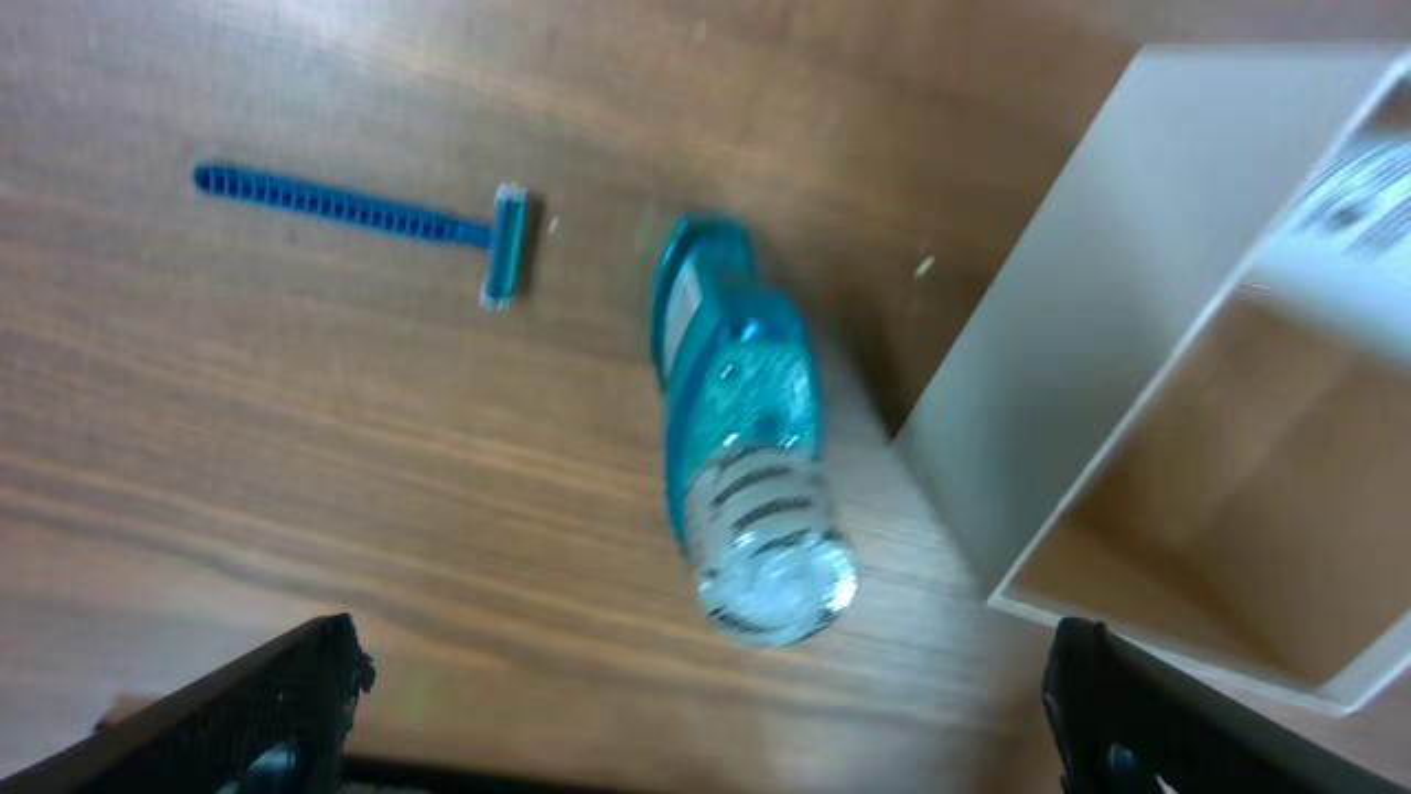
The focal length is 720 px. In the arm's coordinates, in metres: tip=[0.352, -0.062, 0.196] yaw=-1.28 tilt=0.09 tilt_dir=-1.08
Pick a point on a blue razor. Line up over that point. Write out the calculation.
Blue razor: pixel (228, 179)
Going straight down, the gripper lands at: (672, 378)
Gap right in the picture: about -0.157 m
Gap up in the picture: about 0.031 m
Picture right, in the arm's axes = (cos(yaw), sin(yaw)) = (cos(-1.28), sin(-1.28)) = (0.287, -0.958)
Picture up, in the arm's axes = (-sin(yaw), cos(yaw)) = (0.958, 0.287)
Move = gap right * picture right + gap up * picture up = -0.157 * (0.287, -0.958) + 0.031 * (0.958, 0.287) = (-0.015, 0.159) m
Goal = tip + move = (0.352, -0.062) + (-0.015, 0.159) = (0.337, 0.097) m
Length of the move = sqrt((-0.015)^2 + 0.159^2) = 0.160 m
Already lined up (within 0.02 m)? 0.160 >= 0.02, so no
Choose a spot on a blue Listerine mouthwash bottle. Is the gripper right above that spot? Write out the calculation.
Blue Listerine mouthwash bottle: pixel (737, 367)
Going straight down, the gripper lands at: (672, 378)
Gap right in the picture: about 0.015 m
Gap up in the picture: about 0.007 m
Picture right, in the arm's axes = (cos(yaw), sin(yaw)) = (cos(-1.28), sin(-1.28)) = (0.287, -0.958)
Picture up, in the arm's axes = (-sin(yaw), cos(yaw)) = (0.958, 0.287)
Move = gap right * picture right + gap up * picture up = 0.015 * (0.287, -0.958) + 0.007 * (0.958, 0.287) = (0.011, -0.012) m
Goal = tip + move = (0.352, -0.062) + (0.011, -0.012) = (0.363, -0.074) m
Length of the move = sqrt(0.011^2 + (-0.012)^2) = 0.016 m
Lined up (within 0.02 m)? 0.016 < 0.02, so yes
